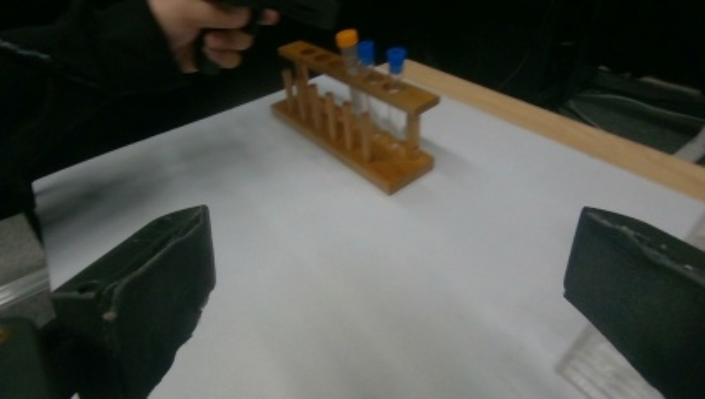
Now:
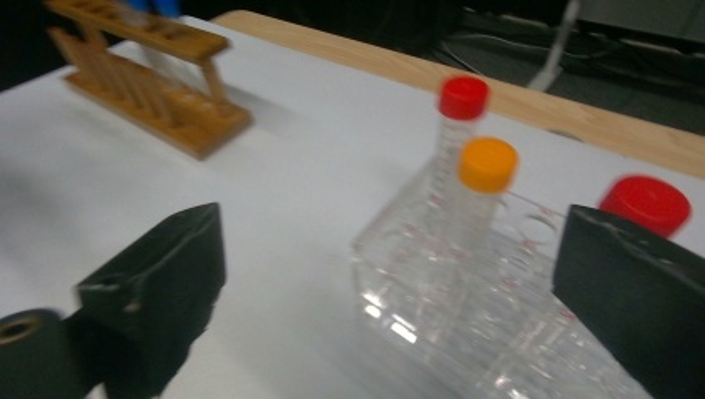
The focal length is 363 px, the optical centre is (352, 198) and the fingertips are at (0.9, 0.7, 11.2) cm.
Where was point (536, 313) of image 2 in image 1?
out of view
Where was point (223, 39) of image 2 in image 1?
[436, 97]
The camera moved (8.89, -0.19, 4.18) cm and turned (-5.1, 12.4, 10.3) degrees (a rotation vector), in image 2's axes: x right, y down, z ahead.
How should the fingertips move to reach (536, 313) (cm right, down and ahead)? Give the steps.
In image 1: out of view, so can't triangulate
Estimated depth ≈ 14.3 cm
Right of the camera = (x - centre x) · depth / focal length = (536 - 352) · 14.3 / 363 = 7.2 cm
Down from the camera = (y - centre y) · depth / focal length = (313 - 198) · 14.3 / 363 = 4.5 cm
From the fingertips = (right, down, depth) - fingertips = (7.2, 4.5, 14.3) - (0.9, 0.7, 11.2) = (6.3, 3.8, 3.1) cm
If I closed now, would that point be between the fingertips? no
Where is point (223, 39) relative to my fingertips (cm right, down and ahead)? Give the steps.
In image 1: (436, 97)
Lens distortion: small
Without the rotation = (436, 97) rotated by (5.1, -12.4, -10.3) degrees = (335, 57)
Parallax in x = 335 - 223 = 112 px
Pixels from centre = 335 - 352 = -17 px
Depth = (focal length · move right - pixels from centre · move ahead) / parallax = (363 · 8.89 - (-17) · 4.18) / 112 = (3227.07 - (-71.06)) / 112 = 3298.13 / 112 = 29.4 cm
Right of the camera ≈ -10.5 cm
Down from the camera ≈ -13.1 cm
From the fingertips = (right, down, depth) - fingertips = (-10.5, -13.1, 29.4) - (0.9, 0.7, 11.2) = (-11.4, -13.8, 18.2) cm
If I closed now, would that point be between the fingertips? no
